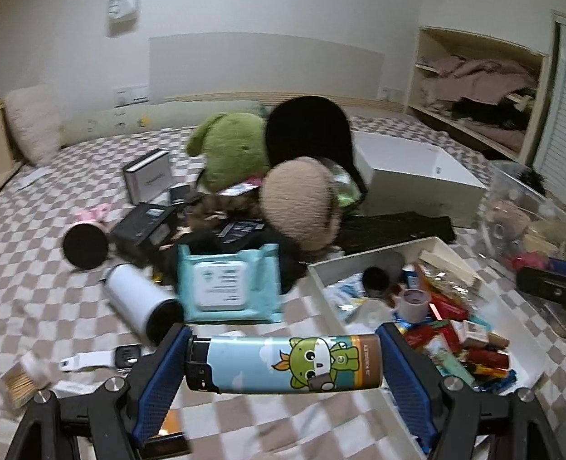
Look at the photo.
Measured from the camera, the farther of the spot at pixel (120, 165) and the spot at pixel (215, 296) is the spot at pixel (120, 165).
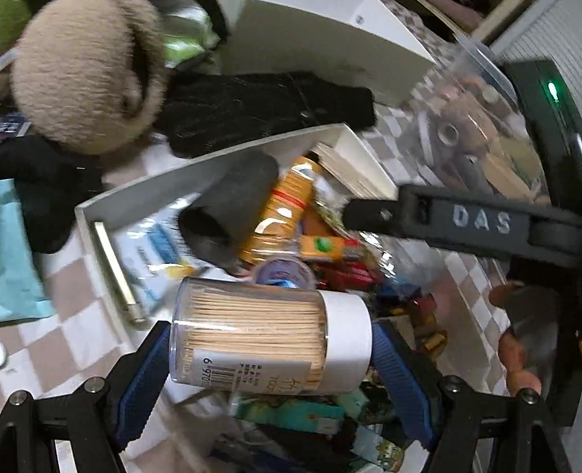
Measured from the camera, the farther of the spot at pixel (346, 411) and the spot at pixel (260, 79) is the spot at pixel (260, 79).
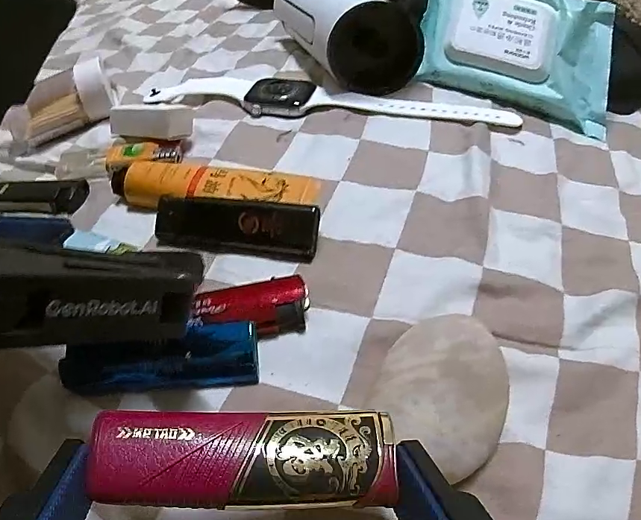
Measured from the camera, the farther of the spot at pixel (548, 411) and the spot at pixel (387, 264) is the spot at pixel (387, 264).
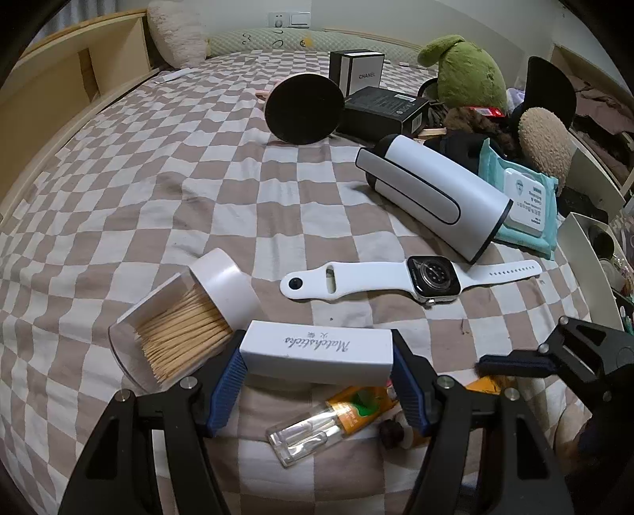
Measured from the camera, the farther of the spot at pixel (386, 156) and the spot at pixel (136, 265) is the spot at pixel (386, 156).
